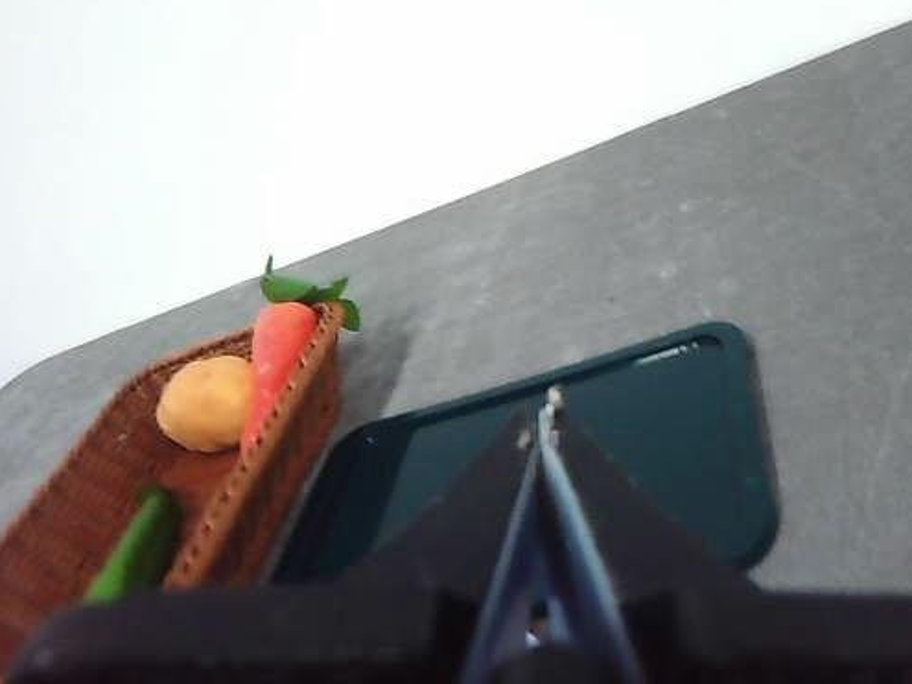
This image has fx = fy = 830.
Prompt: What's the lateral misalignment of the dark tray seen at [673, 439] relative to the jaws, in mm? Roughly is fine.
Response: right: 64

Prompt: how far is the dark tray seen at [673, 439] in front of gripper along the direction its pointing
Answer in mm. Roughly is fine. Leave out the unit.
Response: 240

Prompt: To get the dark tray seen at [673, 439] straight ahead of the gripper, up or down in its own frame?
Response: down

